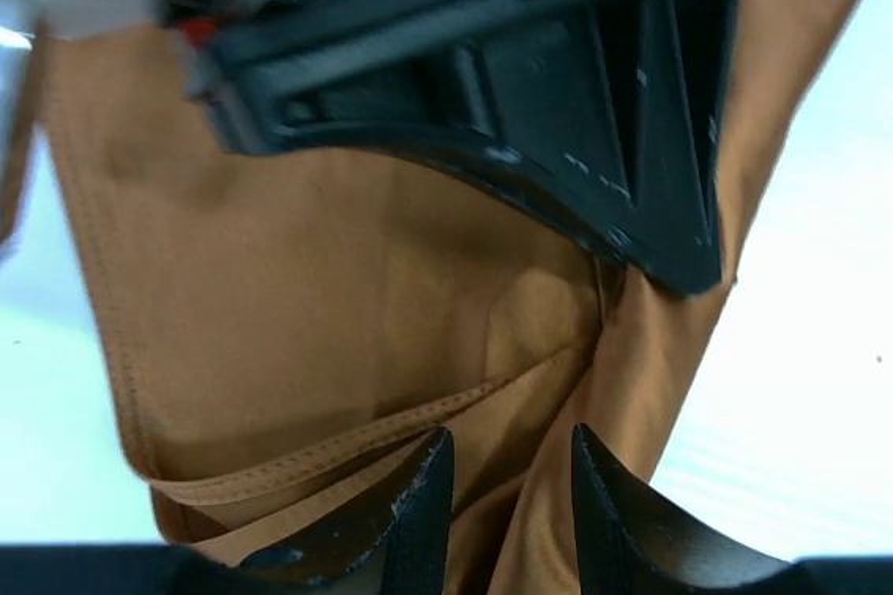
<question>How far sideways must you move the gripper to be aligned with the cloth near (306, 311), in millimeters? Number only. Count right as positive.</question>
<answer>-61</answer>
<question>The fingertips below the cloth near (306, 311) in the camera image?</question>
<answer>yep</answer>
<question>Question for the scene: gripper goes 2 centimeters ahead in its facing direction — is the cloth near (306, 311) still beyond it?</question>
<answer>yep</answer>
